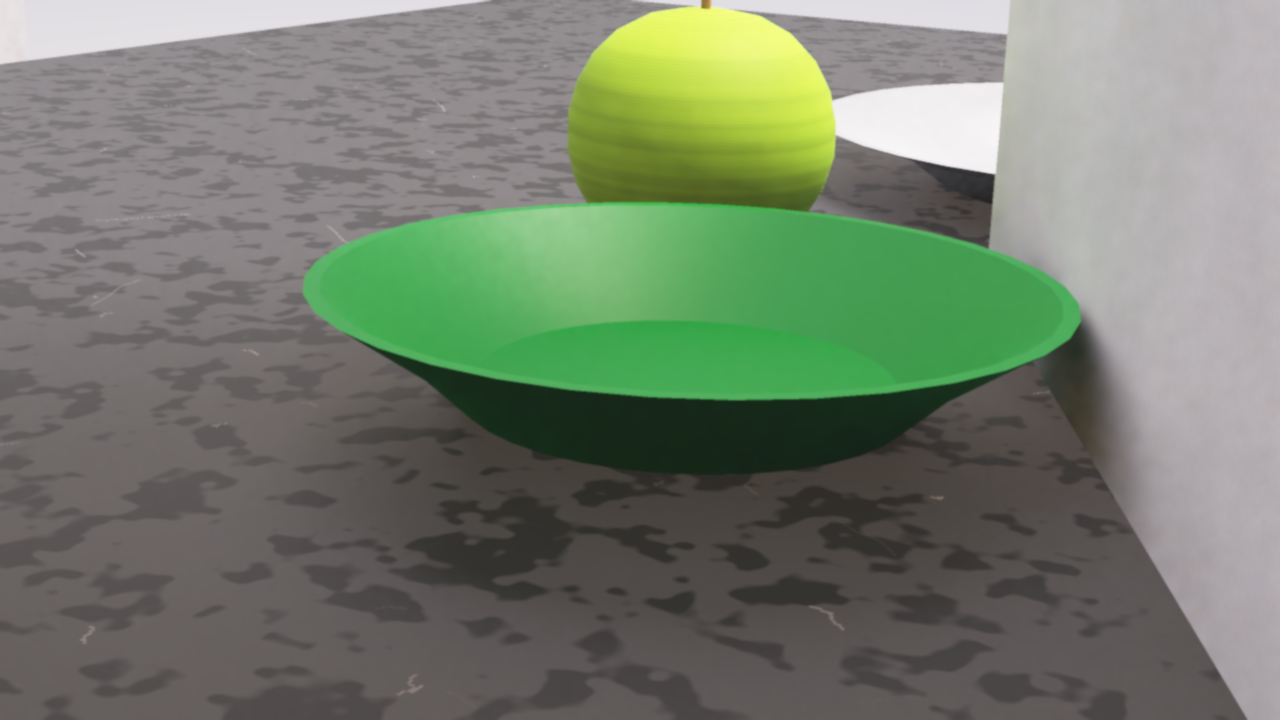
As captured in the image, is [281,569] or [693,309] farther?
[693,309]

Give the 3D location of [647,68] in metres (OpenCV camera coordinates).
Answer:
(0.002, -0.067, 0.428)

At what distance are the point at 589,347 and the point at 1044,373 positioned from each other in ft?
0.30

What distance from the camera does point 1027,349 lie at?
0.32m

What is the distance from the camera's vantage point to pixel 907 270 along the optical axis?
384 millimetres

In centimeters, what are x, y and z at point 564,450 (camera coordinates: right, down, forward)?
(-1.3, 1.5, 31.3)

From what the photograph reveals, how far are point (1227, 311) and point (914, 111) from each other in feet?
1.21

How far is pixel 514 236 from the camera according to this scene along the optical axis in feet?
1.30

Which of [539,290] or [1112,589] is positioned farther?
[539,290]

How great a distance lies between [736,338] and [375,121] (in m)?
0.29

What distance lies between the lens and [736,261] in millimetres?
400

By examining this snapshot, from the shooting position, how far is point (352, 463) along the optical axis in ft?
1.02

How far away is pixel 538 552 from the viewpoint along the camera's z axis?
0.28 meters

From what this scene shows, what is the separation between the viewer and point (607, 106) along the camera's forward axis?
0.43m

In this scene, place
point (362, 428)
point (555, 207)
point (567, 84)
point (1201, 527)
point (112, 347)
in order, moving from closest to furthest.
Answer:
point (1201, 527), point (362, 428), point (112, 347), point (555, 207), point (567, 84)

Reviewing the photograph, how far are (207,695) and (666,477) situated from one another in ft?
0.33

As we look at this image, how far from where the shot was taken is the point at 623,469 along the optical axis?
31.3 centimetres
